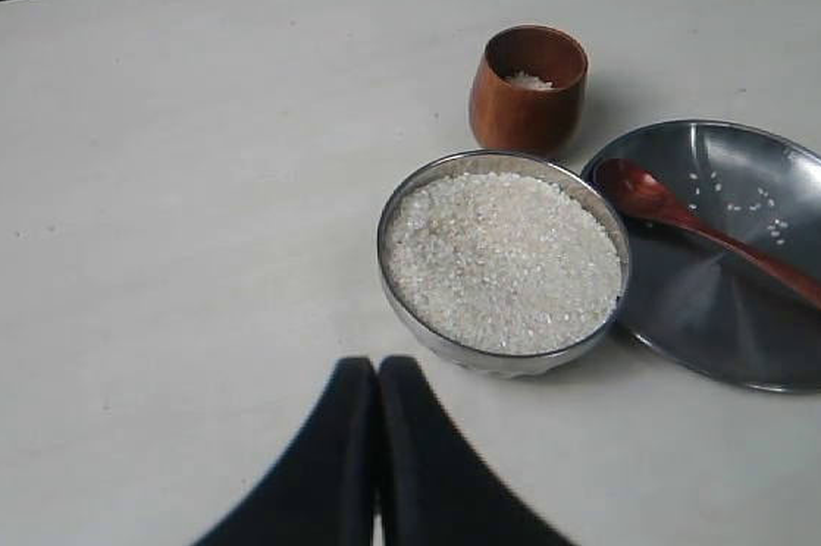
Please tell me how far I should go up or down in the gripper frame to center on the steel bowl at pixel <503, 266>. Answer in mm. The gripper should go 98mm down.
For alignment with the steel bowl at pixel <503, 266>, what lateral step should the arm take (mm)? 76mm right, more or less.
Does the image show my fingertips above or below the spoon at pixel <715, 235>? In the image, the fingertips are below the spoon at pixel <715, 235>.
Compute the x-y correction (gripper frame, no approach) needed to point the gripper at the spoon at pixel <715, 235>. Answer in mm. Move 215mm right and 96mm down.
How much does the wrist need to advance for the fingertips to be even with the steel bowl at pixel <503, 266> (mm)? I'd say 276mm.
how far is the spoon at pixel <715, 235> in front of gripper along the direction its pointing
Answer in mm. That'd be 320mm.
